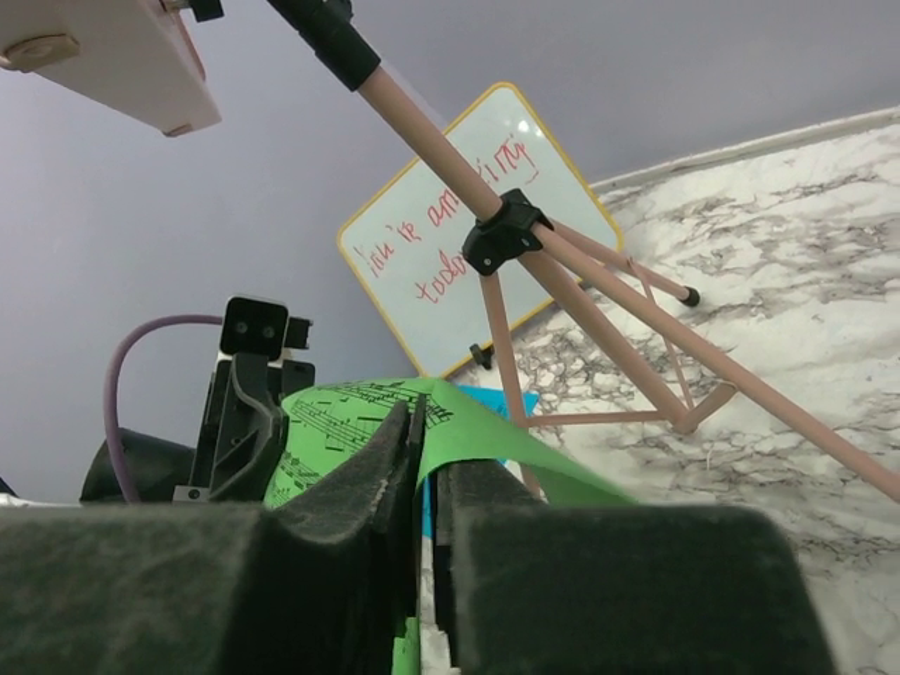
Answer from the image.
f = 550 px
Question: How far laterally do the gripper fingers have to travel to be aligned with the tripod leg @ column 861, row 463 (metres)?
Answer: Right: 0.252 metres

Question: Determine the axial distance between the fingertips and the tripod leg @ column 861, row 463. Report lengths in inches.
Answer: 2.9 inches

